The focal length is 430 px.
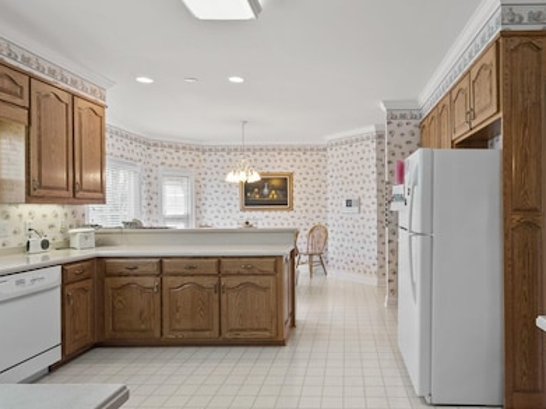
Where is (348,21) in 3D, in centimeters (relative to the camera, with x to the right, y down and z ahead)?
(53, -127, 289)

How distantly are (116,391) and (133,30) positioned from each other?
115 inches

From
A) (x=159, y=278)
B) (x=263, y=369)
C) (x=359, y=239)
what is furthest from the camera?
(x=359, y=239)

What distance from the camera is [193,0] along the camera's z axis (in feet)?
8.41

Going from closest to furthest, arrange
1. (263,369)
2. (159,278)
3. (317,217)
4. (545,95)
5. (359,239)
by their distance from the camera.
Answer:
(545,95) < (263,369) < (159,278) < (359,239) < (317,217)

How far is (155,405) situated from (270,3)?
2.64 metres

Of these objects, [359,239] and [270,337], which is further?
[359,239]

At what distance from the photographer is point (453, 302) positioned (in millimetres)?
2516

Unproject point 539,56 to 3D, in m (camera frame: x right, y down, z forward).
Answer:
(1.59, -0.89, 2.33)

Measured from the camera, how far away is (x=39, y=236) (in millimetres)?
4171

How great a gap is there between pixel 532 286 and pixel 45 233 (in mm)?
4105

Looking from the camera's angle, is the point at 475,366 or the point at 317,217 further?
the point at 317,217

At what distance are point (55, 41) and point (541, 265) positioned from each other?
384 cm

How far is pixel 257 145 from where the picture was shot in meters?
8.41

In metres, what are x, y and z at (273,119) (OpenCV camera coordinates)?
(0.03, -1.25, 6.29)

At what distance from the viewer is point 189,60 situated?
12.7 ft

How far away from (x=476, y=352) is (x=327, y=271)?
207 inches

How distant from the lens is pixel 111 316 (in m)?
4.03

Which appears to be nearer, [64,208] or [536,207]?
[536,207]

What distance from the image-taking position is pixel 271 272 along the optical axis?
3.81 metres

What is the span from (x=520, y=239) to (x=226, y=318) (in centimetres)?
253

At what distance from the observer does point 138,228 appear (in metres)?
4.84

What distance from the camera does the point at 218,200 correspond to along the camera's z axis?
337 inches
